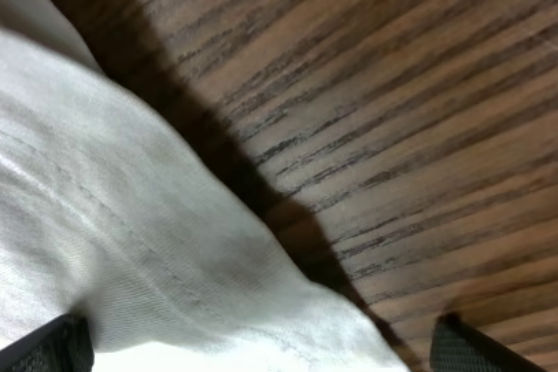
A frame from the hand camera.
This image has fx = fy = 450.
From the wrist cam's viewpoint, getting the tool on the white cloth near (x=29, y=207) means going up.
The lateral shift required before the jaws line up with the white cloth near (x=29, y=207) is 4 cm to the left.
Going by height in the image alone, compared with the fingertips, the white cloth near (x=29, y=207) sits higher.
